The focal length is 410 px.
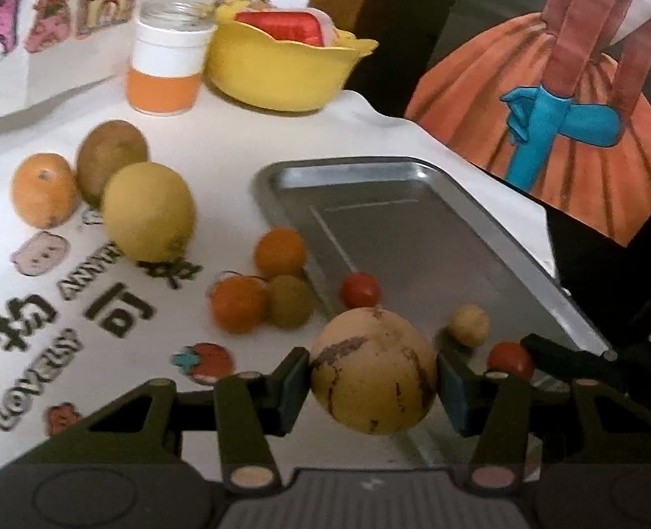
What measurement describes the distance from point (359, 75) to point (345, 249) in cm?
59.1

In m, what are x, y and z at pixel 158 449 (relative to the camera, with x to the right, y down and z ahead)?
(-0.032, 0.034, 0.067)

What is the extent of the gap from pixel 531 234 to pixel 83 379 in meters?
0.45

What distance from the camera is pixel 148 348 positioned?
19.2 cm

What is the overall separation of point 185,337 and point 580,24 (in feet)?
2.64

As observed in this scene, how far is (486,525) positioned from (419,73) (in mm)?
808

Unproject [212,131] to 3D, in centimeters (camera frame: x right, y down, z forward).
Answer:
(-11.4, -12.9, 38.0)

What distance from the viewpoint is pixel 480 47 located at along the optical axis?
2.148ft

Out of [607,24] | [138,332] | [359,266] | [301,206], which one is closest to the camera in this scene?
[138,332]

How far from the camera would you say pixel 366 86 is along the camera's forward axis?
2.543 ft

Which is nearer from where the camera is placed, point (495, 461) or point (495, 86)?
point (495, 461)

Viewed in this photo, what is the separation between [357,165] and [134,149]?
0.20 metres

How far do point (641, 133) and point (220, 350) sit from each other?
864mm

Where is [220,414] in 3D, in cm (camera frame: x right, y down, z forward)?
(-2.3, 3.3, 8.4)

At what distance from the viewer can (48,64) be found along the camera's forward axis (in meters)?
0.25

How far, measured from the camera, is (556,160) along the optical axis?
72.2 centimetres

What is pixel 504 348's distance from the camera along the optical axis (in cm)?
18.5

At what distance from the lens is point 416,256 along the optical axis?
315 millimetres

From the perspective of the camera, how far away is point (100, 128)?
234 millimetres

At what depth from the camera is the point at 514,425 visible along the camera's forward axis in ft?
0.24

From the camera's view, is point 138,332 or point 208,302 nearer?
point 138,332

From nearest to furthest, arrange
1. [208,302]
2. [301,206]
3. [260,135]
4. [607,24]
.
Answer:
1. [208,302]
2. [301,206]
3. [260,135]
4. [607,24]
